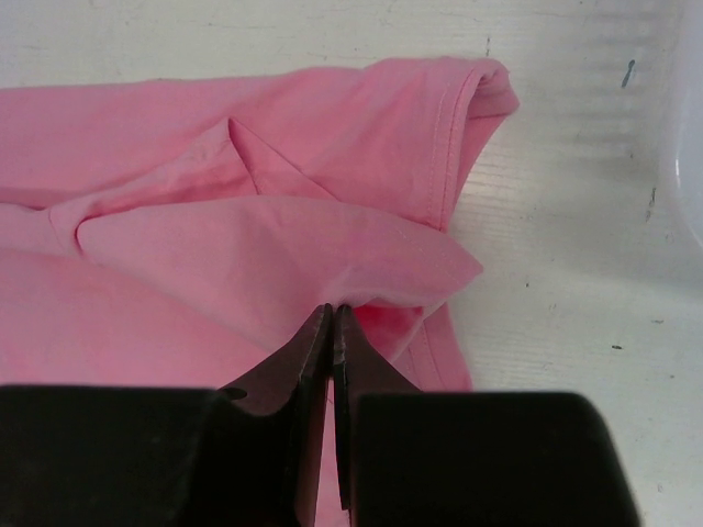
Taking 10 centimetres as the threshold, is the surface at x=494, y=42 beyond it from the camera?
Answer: Yes.
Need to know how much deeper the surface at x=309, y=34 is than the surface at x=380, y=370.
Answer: Roughly 12.8 centimetres.
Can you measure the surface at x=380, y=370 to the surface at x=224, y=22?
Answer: Roughly 21.8 centimetres.
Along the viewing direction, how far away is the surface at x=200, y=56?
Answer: Roughly 23.2 centimetres.
